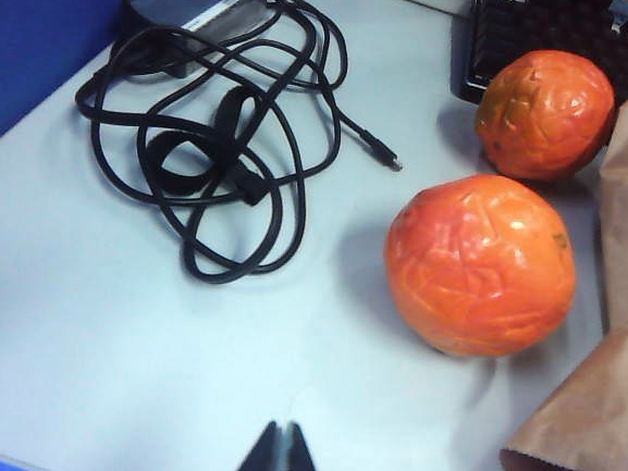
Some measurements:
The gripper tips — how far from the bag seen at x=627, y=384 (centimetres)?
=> Around 12.9 centimetres
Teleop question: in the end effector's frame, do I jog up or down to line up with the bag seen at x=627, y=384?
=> Down
